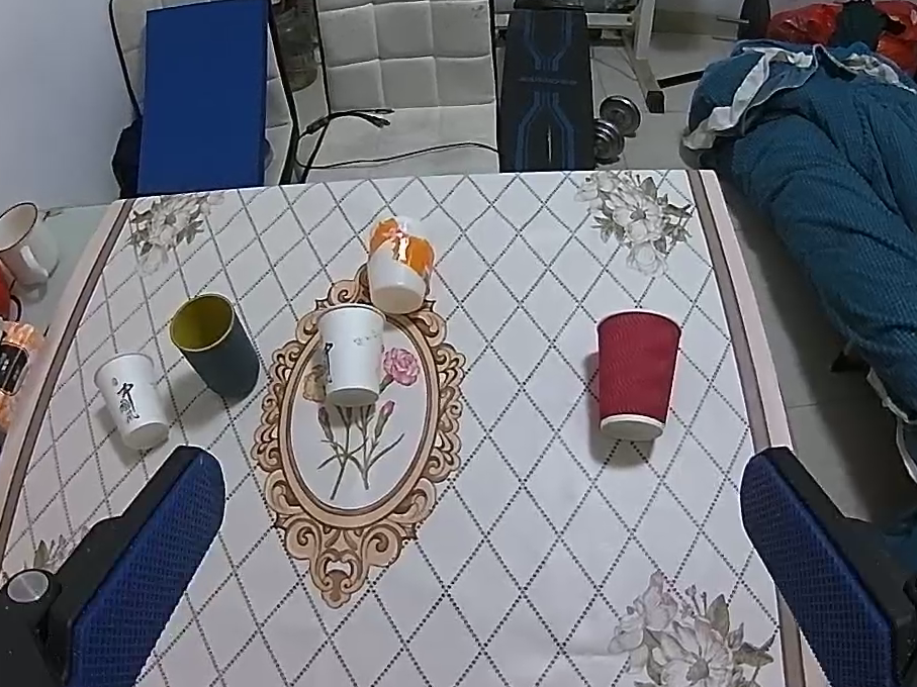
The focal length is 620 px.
Input: Would choosing the white cup at (129,382) be an error if the request was for whichever of the white cup at (129,382) and the red cup at (635,341) is further left in the image?
Output: no
Input: If an outpainting tool extended the scene outward past the red cup at (635,341), away from the orange-and-white cup at (398,250), which border would grow, left or right?
Output: right
Input: If the robot visits the orange-and-white cup at (398,250) first and then the dark cup at (208,332), which way does it travel between them, right or left?
Output: left
Input: Scanning this image right to left, as in Arabic, would you reach the dark cup at (208,332) after or before the centre?
Output: after
